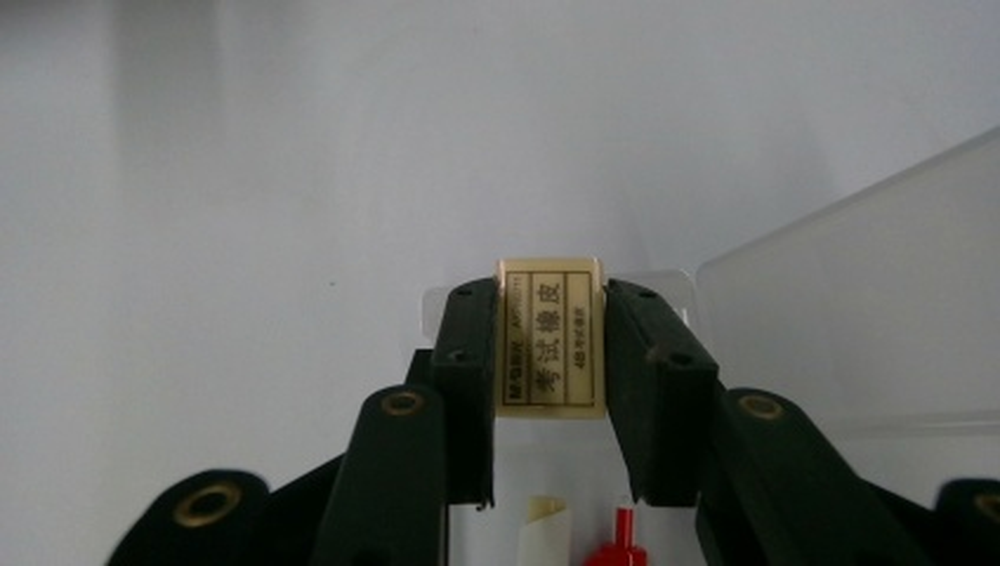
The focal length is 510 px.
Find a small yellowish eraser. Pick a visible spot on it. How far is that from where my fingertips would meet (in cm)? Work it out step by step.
Where the fingertips would meet: pixel (539, 312), depth ≈ 11.2 cm
Small yellowish eraser: pixel (550, 305), depth ≈ 9.3 cm
Forward = object depth − fingertip depth = 9.3 − 11.2 = -1.9 cm
Right of the fingertips ≈ 0.0 cm
Down from the fingertips ≈ -0.2 cm
Straight-line distance = √(forward² + right² + down²) = √((-1.9)² + 0.0² + (-0.2)²) = 1.9 cm
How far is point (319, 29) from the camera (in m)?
0.193
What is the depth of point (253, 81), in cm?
18.8
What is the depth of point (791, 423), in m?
0.063
